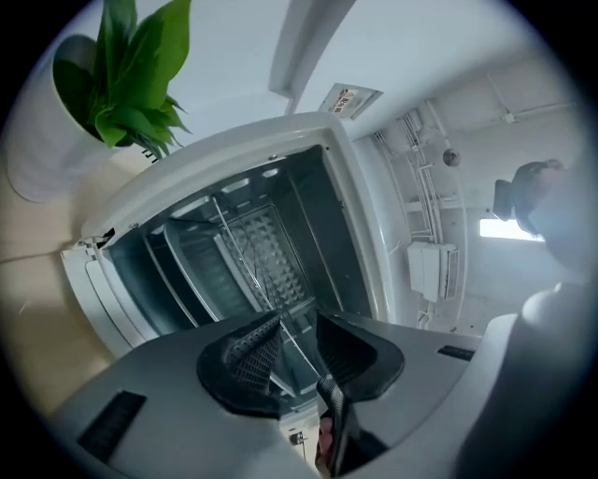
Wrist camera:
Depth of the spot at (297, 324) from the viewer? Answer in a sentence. The distance between the lens and the spot at (297, 324) is 37 cm.
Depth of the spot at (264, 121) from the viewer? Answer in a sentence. The distance between the lens and the spot at (264, 121) is 8 cm.
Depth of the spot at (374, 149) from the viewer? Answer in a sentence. The distance between the lens and the spot at (374, 149) is 177 cm.
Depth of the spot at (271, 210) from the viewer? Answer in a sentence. The distance between the lens and the spot at (271, 210) is 34 cm.
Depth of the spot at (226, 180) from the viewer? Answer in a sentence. The distance between the lens and the spot at (226, 180) is 10 cm.
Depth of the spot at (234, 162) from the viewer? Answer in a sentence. The distance between the lens and the spot at (234, 162) is 9 cm.
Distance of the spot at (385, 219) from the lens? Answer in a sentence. The depth of the spot at (385, 219) is 191 cm.
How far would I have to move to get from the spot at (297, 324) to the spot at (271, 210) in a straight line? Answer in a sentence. The spot at (271, 210) lies at a distance from the spot at (297, 324) of about 33 cm.
